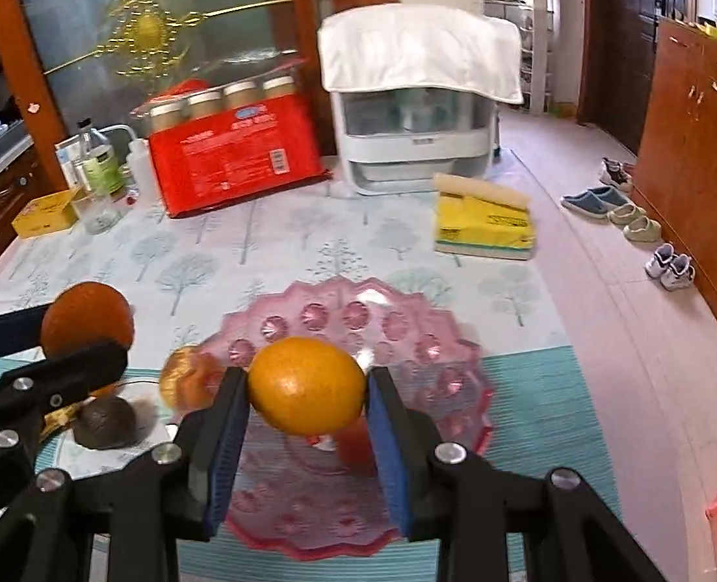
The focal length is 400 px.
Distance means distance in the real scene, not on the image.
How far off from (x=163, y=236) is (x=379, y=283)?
1.383 feet

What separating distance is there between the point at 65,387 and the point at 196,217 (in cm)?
60.1

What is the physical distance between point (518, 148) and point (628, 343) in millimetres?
2298

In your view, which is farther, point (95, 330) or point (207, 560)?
point (207, 560)

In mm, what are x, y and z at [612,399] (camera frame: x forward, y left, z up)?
(358, -281, -119)

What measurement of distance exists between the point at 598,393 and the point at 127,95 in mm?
979

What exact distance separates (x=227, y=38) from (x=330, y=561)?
837 mm

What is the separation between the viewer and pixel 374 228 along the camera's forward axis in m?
0.586

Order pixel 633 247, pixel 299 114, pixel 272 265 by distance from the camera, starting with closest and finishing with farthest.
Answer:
pixel 272 265, pixel 299 114, pixel 633 247

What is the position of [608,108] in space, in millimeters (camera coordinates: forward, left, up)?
(2441, -2037, 1385)

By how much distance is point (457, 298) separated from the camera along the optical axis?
48.0 cm

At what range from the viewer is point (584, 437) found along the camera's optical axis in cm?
33.5

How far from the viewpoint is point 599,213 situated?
178.1cm

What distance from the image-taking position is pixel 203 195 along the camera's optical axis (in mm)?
624

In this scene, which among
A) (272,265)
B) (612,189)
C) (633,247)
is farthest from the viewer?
(612,189)

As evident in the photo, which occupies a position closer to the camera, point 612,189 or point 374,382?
point 374,382

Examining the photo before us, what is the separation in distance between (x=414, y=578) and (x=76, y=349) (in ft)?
0.992

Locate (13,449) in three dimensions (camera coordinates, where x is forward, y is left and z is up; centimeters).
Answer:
(6.4, 8.3, -4.1)

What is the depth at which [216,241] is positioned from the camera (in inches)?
23.40

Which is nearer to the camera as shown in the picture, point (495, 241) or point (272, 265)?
point (495, 241)

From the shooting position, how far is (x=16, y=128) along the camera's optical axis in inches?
49.10

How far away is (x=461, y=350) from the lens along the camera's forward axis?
352 millimetres

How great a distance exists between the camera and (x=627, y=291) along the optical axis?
143.1 centimetres
